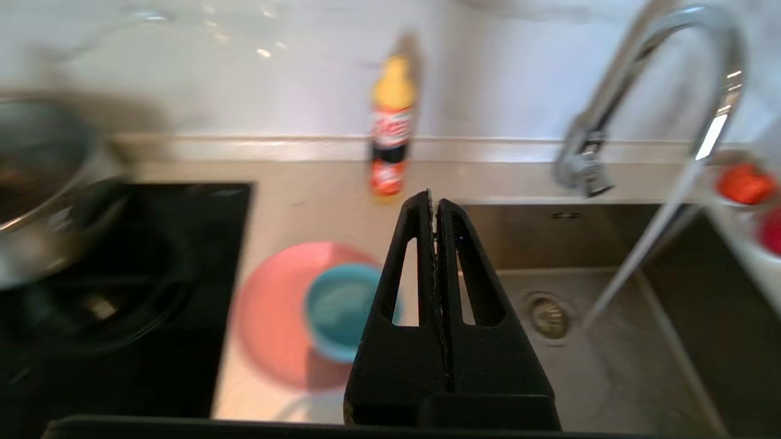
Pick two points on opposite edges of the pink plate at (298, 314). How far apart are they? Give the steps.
Actual size ≈ 18.7 cm
Opposite edges: (280, 382), (319, 241)
Size in pixels = sqrt((319 - 280)^2 + (382 - 241)^2) = 146 px
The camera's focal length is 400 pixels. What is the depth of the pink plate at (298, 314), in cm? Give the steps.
Depth = focal length * actual size / size in pixels = 400 * 18.7 / 146 = 51.2 cm
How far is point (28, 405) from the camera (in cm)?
43.5
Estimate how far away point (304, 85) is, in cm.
59.9
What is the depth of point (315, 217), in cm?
63.0
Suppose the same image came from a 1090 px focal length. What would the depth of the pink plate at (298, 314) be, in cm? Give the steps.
Depth = focal length * actual size / size in pixels = 1090 * 18.7 / 146 = 139.6 cm
